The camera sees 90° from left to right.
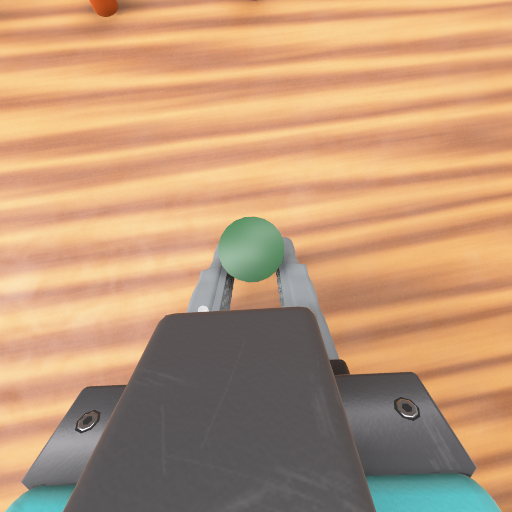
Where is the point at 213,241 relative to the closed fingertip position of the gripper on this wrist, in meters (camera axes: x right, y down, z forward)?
(-0.040, -0.010, 0.074)

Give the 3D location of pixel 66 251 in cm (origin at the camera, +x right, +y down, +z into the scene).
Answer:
(-17.5, -0.4, 23.5)

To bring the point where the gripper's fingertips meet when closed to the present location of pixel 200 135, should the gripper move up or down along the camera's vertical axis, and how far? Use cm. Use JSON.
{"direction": "up", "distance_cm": 11.8}

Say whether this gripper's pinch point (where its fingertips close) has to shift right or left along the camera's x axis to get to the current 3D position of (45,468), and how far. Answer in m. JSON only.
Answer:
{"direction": "left", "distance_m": 0.039}

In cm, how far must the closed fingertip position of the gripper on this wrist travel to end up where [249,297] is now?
8.1

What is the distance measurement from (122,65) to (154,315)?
257 millimetres

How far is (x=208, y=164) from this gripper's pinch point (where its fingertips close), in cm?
13.0

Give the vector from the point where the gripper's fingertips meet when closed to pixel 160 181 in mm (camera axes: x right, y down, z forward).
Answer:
(-93, -69, 80)

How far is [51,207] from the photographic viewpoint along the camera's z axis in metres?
0.240

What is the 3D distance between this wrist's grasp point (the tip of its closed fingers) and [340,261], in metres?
0.114

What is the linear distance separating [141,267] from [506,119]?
414 millimetres

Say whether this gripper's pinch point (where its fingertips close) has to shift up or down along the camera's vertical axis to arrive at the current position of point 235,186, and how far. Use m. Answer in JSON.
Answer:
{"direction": "up", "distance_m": 0.065}

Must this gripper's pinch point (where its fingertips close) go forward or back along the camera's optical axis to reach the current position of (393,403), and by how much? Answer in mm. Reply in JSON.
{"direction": "back", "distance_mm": 115}

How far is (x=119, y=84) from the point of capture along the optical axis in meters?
0.260

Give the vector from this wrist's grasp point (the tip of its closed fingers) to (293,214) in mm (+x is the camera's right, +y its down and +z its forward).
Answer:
(38, -37, 82)

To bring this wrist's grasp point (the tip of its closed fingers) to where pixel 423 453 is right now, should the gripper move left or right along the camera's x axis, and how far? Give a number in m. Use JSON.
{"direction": "right", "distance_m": 0.030}

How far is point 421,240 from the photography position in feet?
0.832

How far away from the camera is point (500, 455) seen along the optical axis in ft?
0.755

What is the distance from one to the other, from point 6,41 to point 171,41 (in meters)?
0.166

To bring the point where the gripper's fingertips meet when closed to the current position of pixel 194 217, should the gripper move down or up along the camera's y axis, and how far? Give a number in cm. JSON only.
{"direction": "up", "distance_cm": 3.4}
